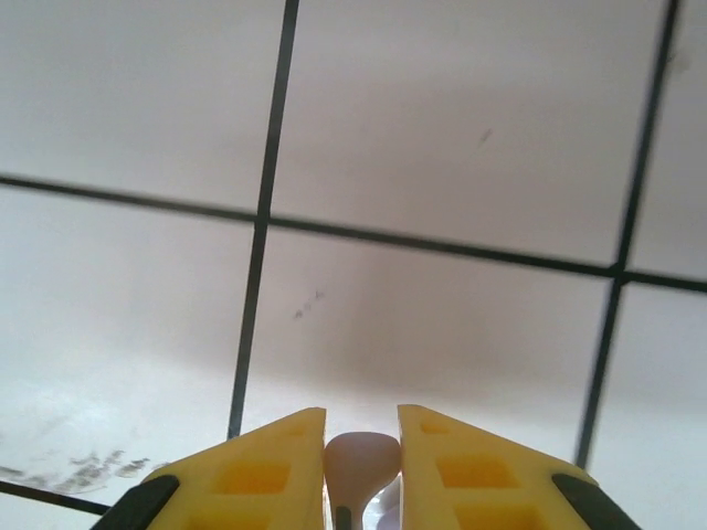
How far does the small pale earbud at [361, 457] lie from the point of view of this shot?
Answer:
approximately 89 mm
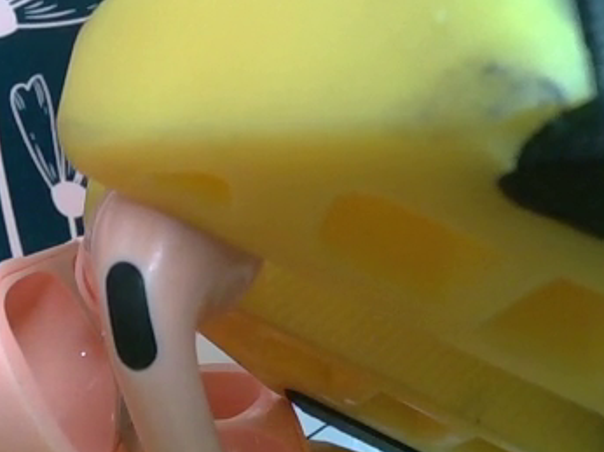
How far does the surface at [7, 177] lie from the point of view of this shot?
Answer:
approximately 531 mm
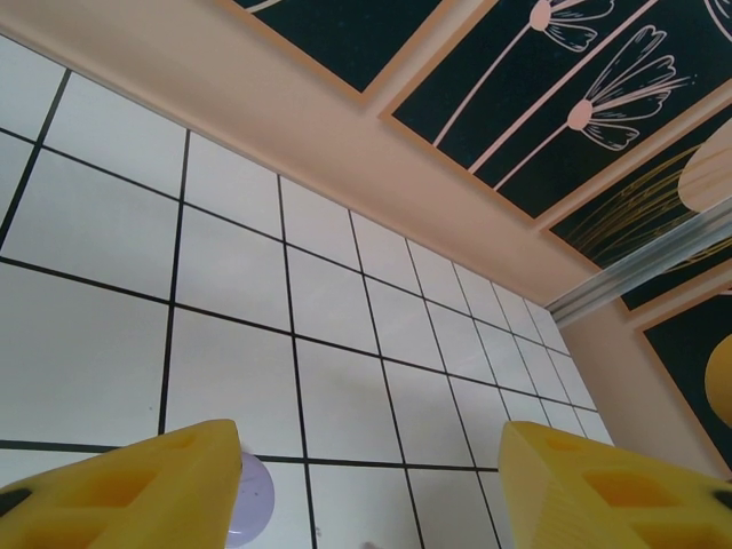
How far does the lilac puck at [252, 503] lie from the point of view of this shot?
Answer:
approximately 250 mm
